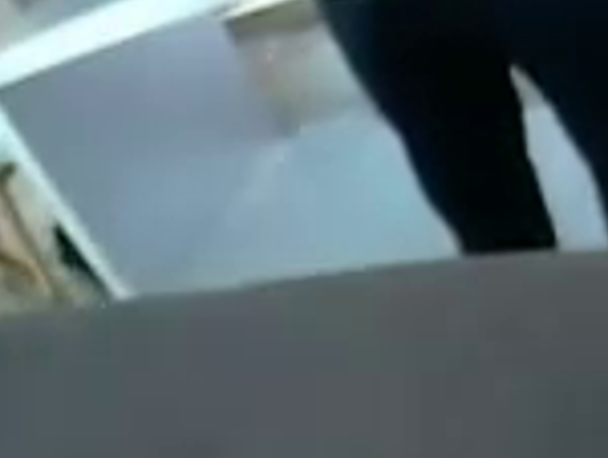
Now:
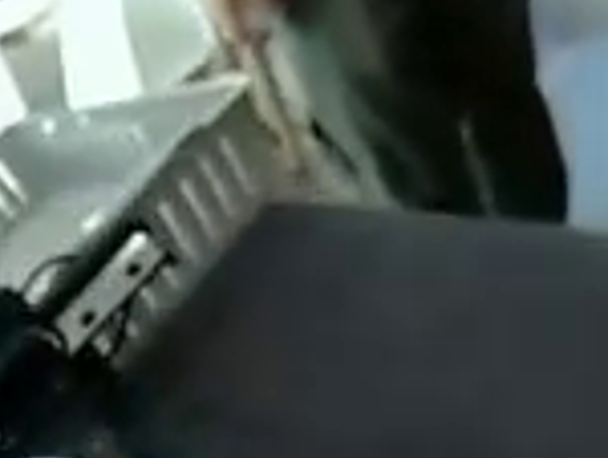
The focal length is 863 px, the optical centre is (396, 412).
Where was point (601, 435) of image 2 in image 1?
[145, 433]
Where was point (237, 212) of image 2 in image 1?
out of view
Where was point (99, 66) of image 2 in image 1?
out of view
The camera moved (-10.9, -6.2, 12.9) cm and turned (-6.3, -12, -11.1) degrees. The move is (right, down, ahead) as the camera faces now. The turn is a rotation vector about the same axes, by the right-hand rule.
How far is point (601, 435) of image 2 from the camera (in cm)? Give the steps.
In image 1: (145, 433)
Lens distortion: too large to triangulate
Estimated depth ≈ 31.4 cm
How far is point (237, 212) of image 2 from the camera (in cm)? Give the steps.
In image 1: out of view, so can't triangulate
Estimated depth ≈ 52.0 cm
